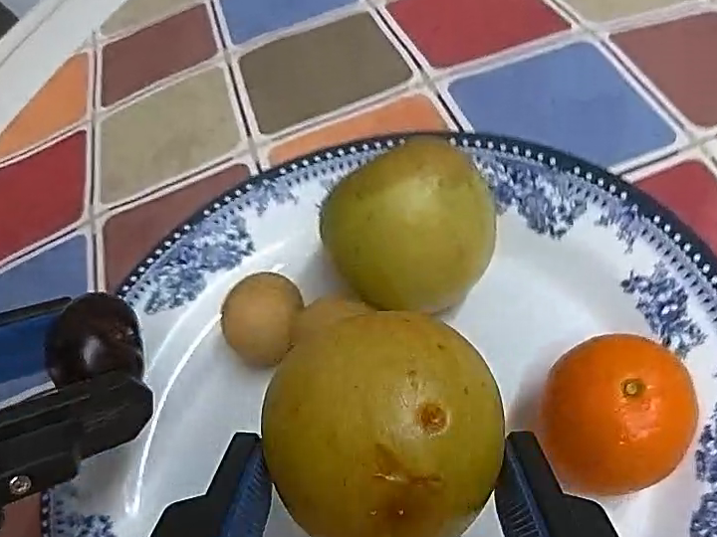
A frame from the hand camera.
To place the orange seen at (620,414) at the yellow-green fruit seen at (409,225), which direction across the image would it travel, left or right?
left
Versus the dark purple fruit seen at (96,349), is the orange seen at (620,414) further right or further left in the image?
right
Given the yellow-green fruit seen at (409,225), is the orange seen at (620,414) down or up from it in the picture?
down
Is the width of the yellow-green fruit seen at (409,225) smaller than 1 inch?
no
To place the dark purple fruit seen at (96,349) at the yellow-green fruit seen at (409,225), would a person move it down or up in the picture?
up
